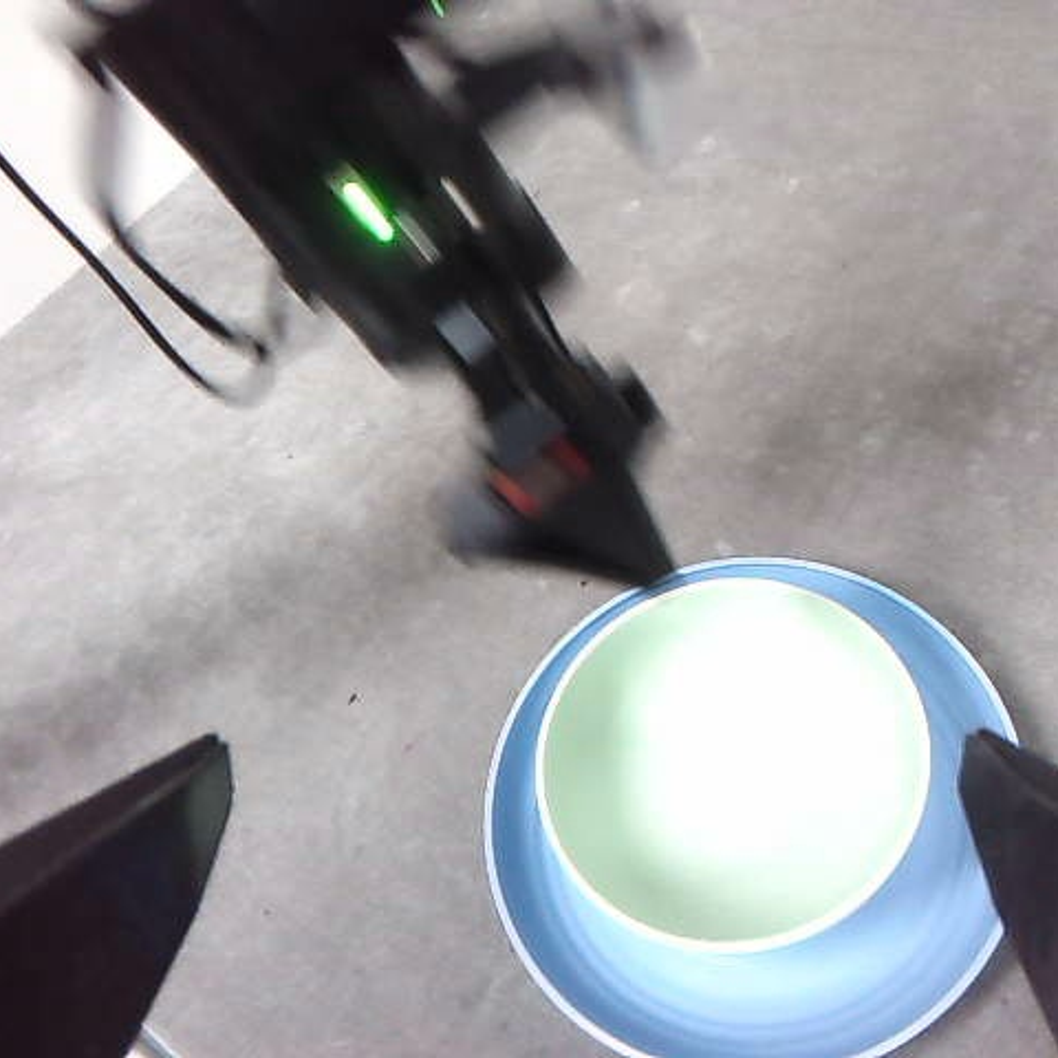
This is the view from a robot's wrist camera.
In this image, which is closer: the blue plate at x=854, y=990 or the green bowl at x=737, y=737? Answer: Weighing the blue plate at x=854, y=990 against the green bowl at x=737, y=737 for camera distance, the nearer is the blue plate.
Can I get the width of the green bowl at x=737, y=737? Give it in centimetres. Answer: The breadth of the green bowl at x=737, y=737 is about 13.9 centimetres.
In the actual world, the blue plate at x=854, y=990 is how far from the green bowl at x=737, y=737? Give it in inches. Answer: The estimated distance from the green bowl at x=737, y=737 to the blue plate at x=854, y=990 is 3.9 inches.
